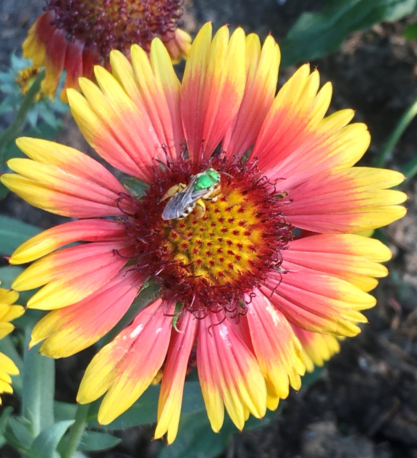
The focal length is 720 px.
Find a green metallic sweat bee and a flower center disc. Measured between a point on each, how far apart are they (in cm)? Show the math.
Green metallic sweat bee: pixel (191, 195), depth ≈ 11.0 cm
Flower center disc: pixel (211, 237), depth ≈ 11.7 cm
Offset across the image ≈ 0.7 cm
Depth offset = 11.7 − 11.0 = 0.7 cm
Total distance = √(offset across the image² + depth offset²) = √(0.7² + 0.7²) = 1.0 cm
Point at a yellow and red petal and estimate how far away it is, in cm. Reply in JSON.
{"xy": [211, 88], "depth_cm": 11.7}
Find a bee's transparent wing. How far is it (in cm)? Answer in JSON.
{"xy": [181, 201], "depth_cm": 11.0}
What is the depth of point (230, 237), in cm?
11.8
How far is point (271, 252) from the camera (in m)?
0.124
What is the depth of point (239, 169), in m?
0.124
